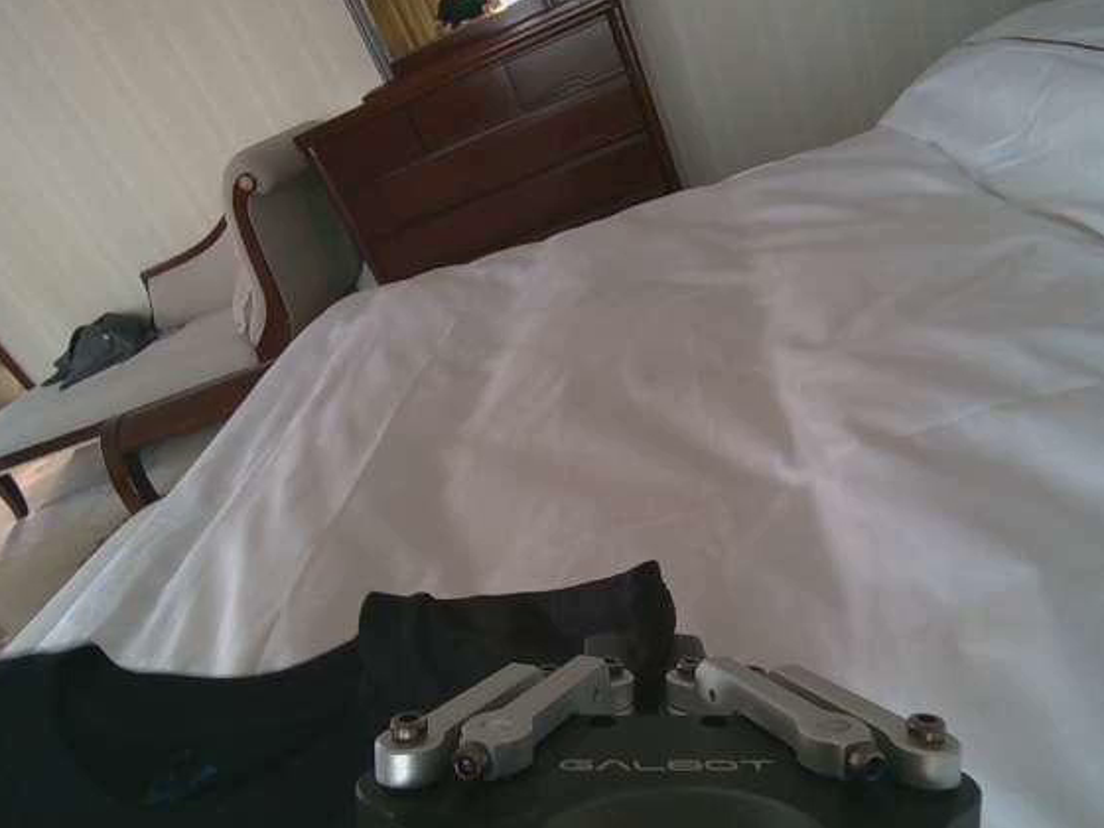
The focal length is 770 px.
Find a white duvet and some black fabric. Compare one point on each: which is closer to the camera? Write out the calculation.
White duvet: at (911, 426), depth ≈ 46.4 cm
Black fabric: at (101, 345), depth ≈ 318.4 cm
Depths: 46.4 < 318.4
Closer to the camera: white duvet
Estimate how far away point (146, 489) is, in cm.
149.7
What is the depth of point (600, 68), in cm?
237.3
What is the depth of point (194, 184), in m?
3.136
